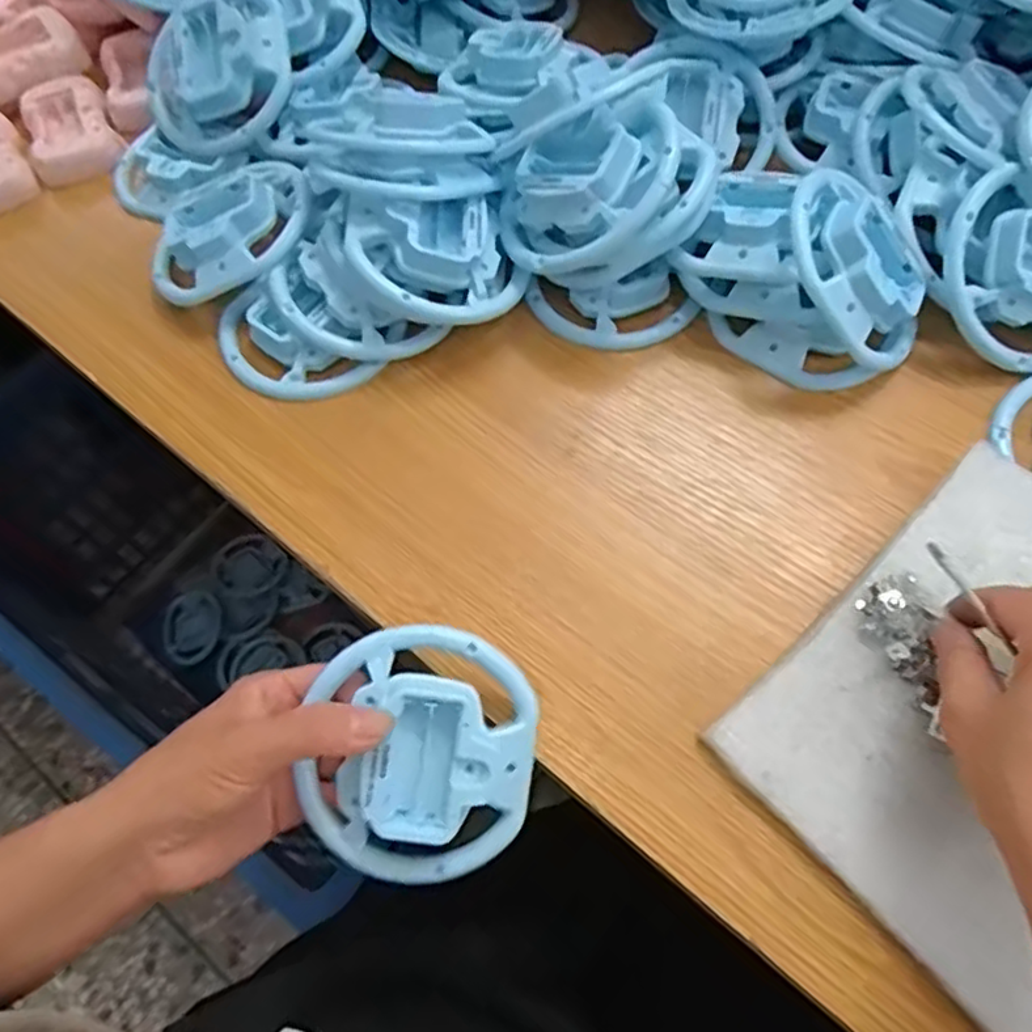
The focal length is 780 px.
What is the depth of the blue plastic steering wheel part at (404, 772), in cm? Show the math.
Endpoints: (417, 624), (417, 885)
Actual size ≈ 10.8 cm
Size in pixels = 885 - 624 = 261 px
Distance = focal length × actual size / size in pixels = 780 × 10.8 / 261 = 32.3 cm
